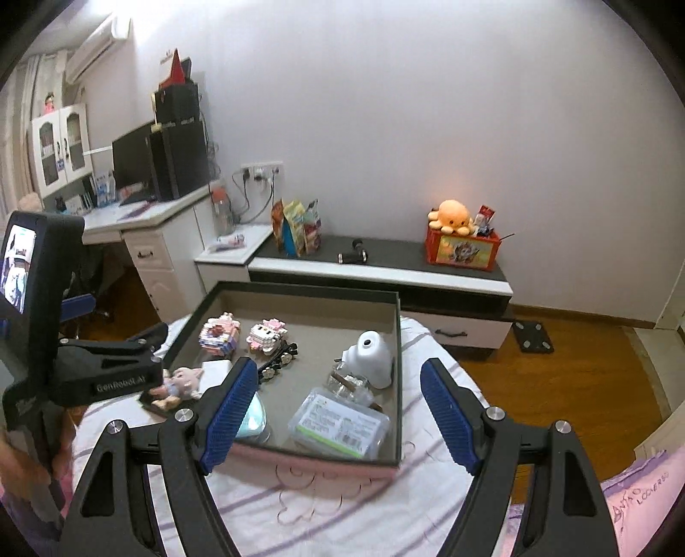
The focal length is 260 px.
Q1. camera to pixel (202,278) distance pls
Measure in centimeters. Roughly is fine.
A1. About 122 cm from the camera.

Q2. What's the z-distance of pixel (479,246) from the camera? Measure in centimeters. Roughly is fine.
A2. I'd estimate 103 cm.

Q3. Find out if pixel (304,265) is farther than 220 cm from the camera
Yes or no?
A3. no

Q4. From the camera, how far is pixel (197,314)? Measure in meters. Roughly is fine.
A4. About 0.34 m from the camera.

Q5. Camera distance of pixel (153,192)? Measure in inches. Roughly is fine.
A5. Approximately 46 in.

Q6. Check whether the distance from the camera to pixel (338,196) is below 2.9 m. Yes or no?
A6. yes

